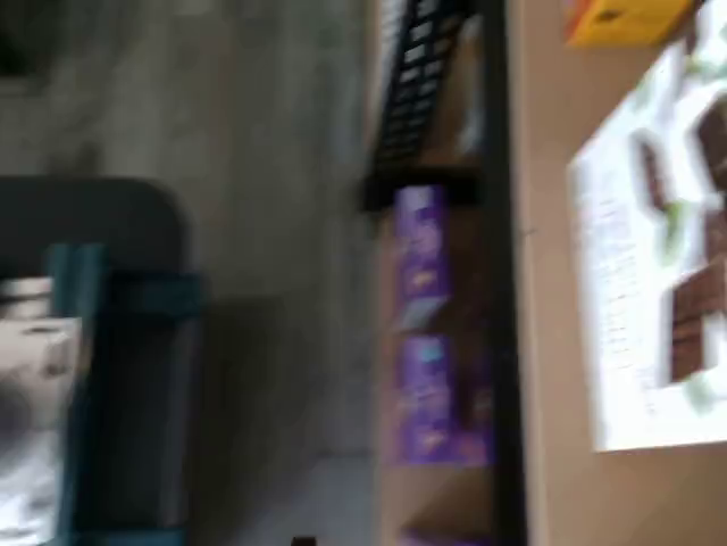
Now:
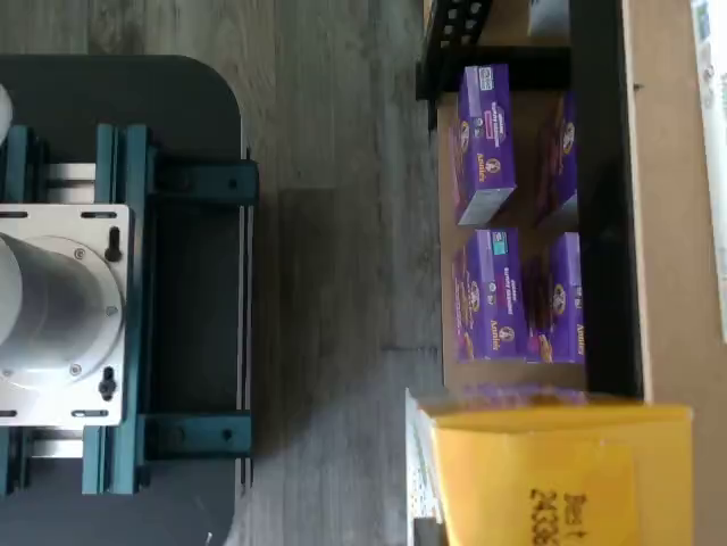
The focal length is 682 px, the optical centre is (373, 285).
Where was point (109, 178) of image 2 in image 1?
[61, 293]
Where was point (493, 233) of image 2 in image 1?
[426, 341]
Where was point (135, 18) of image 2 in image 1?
[94, 137]
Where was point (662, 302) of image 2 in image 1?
[548, 416]
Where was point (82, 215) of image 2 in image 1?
[32, 330]
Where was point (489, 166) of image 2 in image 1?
[425, 277]
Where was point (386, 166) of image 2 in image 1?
[329, 275]
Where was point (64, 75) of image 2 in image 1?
[20, 195]
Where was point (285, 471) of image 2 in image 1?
out of view
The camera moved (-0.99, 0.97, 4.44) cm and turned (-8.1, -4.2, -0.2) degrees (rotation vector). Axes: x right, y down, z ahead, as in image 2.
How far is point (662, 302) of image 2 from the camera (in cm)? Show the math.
Same point in image 1: (548, 416)
Lens distortion: small
With the camera's turn undone = (548, 416) rotated by (8.1, 4.2, 0.2) degrees = (599, 320)
Shift in x = 599 - 662 = -63 px
Pixels from centre = 599 - 373 = 226 px
Depth = (focal length × move right - pixels from centre × move ahead) / shift = (682 × (-0.99) - 226 × 4.44) / (-63) = (-675.18 - 1003.44) / (-63) = -1678.62 / (-63) = 26.6 cm
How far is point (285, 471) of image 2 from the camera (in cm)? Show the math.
Same point in image 1: out of view, so can't triangulate
Depth ≈ 96.8 cm
